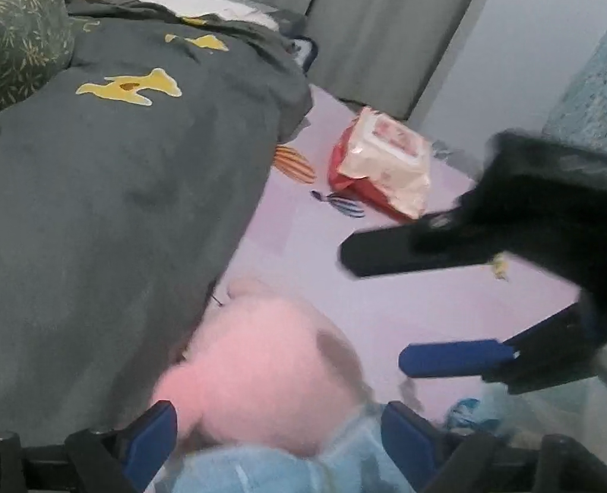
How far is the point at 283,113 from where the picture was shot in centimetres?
45.9

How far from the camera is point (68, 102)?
0.902 ft

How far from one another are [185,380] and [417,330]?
0.749ft

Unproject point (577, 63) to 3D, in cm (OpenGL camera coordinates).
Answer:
(129.6, 90.5, -168.6)

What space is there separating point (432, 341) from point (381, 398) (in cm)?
9.0

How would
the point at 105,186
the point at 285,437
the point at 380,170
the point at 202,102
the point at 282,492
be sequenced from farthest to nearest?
1. the point at 380,170
2. the point at 202,102
3. the point at 105,186
4. the point at 285,437
5. the point at 282,492

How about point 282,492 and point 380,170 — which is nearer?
point 282,492

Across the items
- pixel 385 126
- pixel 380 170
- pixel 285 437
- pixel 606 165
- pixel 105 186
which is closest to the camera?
pixel 606 165

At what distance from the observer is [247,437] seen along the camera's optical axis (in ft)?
0.553

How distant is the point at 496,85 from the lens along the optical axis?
6.279 feet

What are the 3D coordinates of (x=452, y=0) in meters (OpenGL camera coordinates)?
(0.761, 1.265, -1.918)

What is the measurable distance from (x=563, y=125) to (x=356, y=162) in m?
1.791

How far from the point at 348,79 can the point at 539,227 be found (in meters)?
2.386

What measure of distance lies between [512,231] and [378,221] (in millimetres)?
345

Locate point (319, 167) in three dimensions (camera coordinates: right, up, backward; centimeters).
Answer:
(1.8, 8.7, -48.4)

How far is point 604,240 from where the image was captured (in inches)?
3.89

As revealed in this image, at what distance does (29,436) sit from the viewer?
13.9cm

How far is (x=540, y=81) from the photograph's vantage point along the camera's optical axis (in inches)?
71.27

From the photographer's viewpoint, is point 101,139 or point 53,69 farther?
point 53,69

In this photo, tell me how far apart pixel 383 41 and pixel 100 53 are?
79.61 inches

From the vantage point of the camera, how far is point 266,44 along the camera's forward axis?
20.74 inches

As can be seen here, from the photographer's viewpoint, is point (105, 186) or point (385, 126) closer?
point (105, 186)

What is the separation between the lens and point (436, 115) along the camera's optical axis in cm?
210.7
